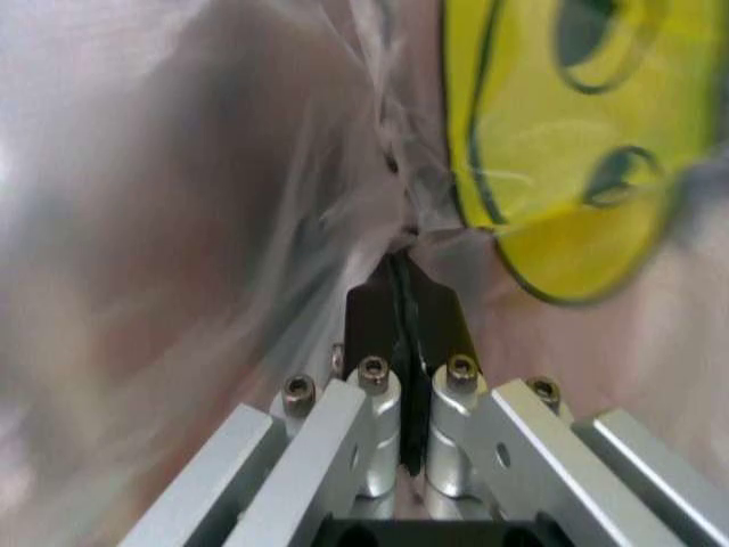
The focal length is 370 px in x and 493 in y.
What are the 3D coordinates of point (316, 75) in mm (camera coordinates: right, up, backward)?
(-16, 50, -124)

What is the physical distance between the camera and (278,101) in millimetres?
122

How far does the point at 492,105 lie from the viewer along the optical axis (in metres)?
0.130

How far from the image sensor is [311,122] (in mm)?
126

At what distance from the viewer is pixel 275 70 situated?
0.398ft

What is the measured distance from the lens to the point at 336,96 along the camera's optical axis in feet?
0.415

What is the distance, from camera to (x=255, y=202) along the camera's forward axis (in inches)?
4.98

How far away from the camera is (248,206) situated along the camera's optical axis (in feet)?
0.415

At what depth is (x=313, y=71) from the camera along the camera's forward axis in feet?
0.405

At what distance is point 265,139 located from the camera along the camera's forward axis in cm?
12.3
